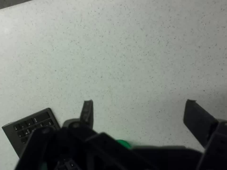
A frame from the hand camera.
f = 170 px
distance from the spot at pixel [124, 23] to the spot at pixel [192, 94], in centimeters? 19
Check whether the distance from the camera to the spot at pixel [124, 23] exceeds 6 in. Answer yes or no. yes
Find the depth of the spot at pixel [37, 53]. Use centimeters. 37
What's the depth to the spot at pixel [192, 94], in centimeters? 34
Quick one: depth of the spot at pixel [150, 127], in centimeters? 37
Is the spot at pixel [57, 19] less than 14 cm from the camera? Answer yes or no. no
